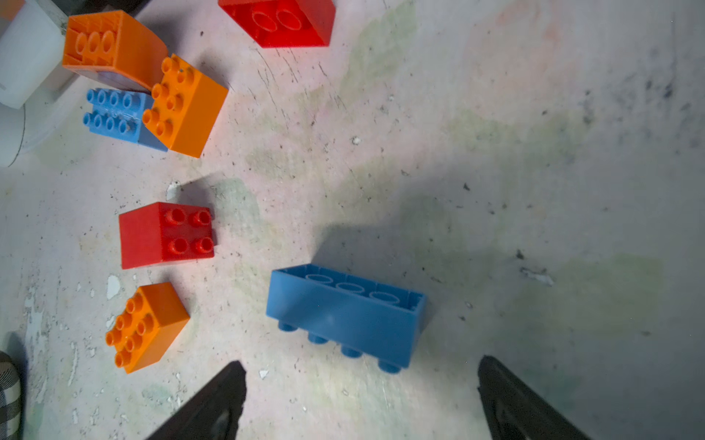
Euclidean distance the spot at (154,218) to the blue lego at (343,316)	12.4 centimetres.
the spot at (461,44) z-depth	11.2 centimetres.
the spot at (427,385) distance from viewpoint	11.3 centimetres.
nearest pick (the spot at (535,29), the spot at (154,218))	The spot at (535,29).
Euclidean the spot at (461,44)–the spot at (382,182)	6.7 centimetres.
the blue lego at (343,316) camera depth	9.5 centimetres.
distance from the spot at (252,163) to the spot at (604,405)	19.5 centimetres.
lens-to-spot at (604,405) distance	9.0 centimetres.
